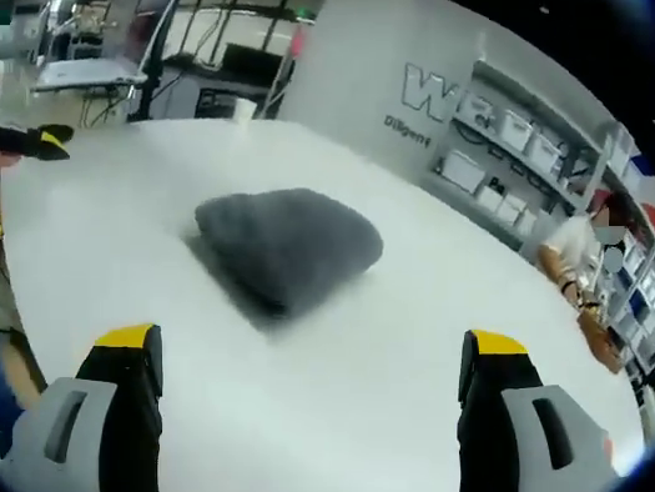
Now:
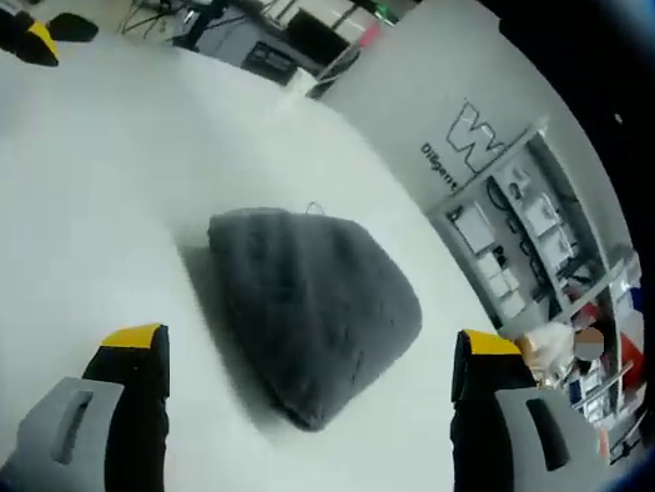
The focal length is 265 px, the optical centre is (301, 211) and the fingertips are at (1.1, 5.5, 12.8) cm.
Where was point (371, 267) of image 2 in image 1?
[319, 210]
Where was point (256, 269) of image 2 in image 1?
[225, 228]
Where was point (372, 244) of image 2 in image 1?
[320, 196]
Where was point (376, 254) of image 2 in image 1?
[323, 201]
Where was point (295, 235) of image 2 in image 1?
[253, 203]
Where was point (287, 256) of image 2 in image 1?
[248, 216]
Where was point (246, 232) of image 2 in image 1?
[217, 210]
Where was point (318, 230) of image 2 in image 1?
[272, 197]
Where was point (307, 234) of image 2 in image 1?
[263, 201]
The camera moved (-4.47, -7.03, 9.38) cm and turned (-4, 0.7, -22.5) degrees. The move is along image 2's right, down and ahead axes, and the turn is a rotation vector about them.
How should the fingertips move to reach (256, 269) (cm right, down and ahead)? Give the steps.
In image 1: (225, 228)
Lens distortion: small
Without the rotation = (225, 228) rotated by (4, -0.7, 22.5) degrees = (224, 179)
Parallax in y = 179 - 269 = -90 px
Pixels from centre = 179 - 211 = -32 px
Depth = (focal length * move down - pixels from centre * move ahead) / parallax = (265 * (-7.03) - (-32) * 9.38) / (-90) = (-1862.95 - (-300.16)) / (-90) = -1562.79 / (-90) = 17.4 cm
Right of the camera = (x - centre x) * depth / focal length = (256 - 301) * 17.4 / 265 = -3.0 cm
Down from the camera = (y - centre y) * depth / focal length = (269 - 211) * 17.4 / 265 = 3.8 cm
From the fingertips = (right, down, depth) - fingertips = (-3.0, 3.8, 17.4) - (1.1, 5.5, 12.8) = (-4.1, -1.7, 4.6) cm
Would the fingertips close on that exact spot? no
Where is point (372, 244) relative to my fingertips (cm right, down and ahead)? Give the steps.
In image 1: (320, 196)
Lens distortion: small
Without the rotation = (320, 196) rotated by (4, -0.7, 22.5) degrees = (325, 186)
Parallax in y = 186 - 244 = -58 px
Pixels from centre = 186 - 211 = -25 px
Depth = (focal length * move down - pixels from centre * move ahead) / parallax = (265 * (-7.03) - (-25) * 9.38) / (-58) = (-1862.95 - (-234.5)) / (-58) = -1628.45 / (-58) = 28.1 cm
Right of the camera ~ 7.8 cm
Down from the camera ~ 3.6 cm
From the fingertips = (right, down, depth) - fingertips = (7.8, 3.6, 28.1) - (1.1, 5.5, 12.8) = (6.7, -1.9, 15.3) cm
Would the fingertips close on that exact spot? no
